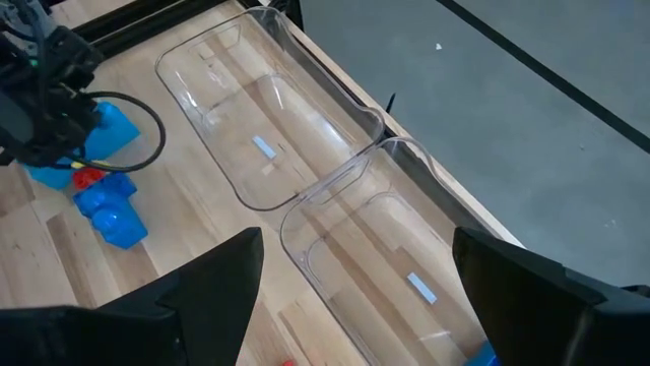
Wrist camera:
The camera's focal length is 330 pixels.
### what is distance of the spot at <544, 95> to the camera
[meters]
1.61

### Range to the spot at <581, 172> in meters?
1.42

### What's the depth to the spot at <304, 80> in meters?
0.50

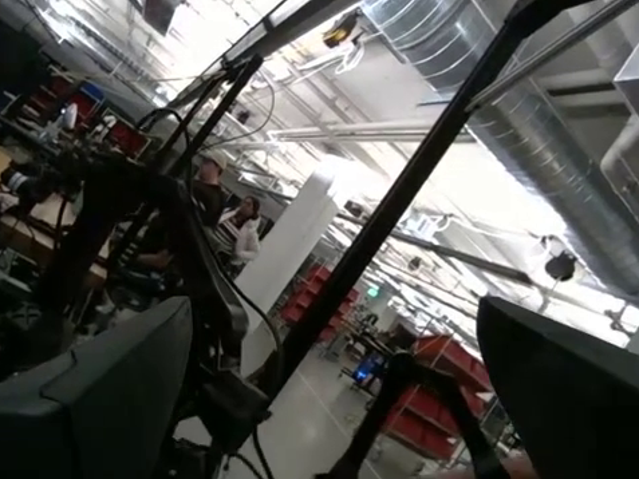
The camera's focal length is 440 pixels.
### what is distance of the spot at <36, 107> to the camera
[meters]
2.90

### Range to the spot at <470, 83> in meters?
0.74

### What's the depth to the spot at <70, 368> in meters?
0.07

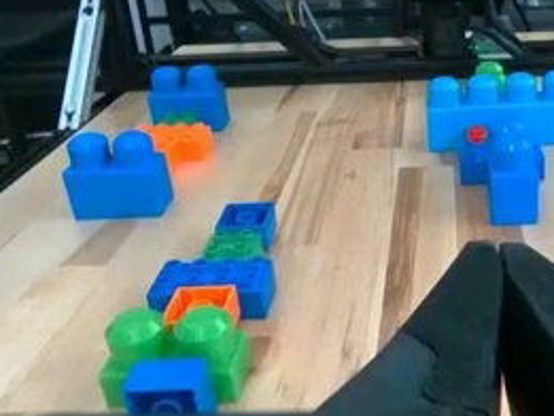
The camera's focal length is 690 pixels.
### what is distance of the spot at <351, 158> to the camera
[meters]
0.58

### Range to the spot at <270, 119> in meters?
0.68

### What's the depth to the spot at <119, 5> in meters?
0.76

